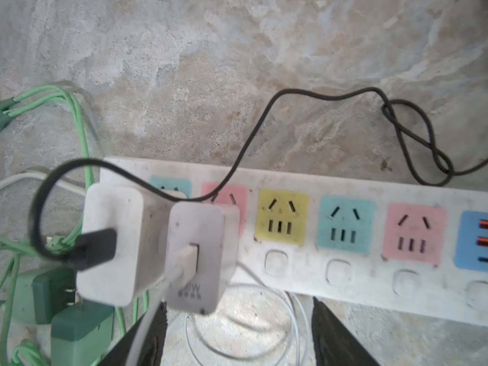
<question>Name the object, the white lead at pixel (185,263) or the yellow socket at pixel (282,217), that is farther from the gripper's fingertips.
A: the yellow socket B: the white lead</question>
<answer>A</answer>
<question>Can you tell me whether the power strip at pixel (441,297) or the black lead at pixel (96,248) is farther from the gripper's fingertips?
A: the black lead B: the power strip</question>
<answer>B</answer>
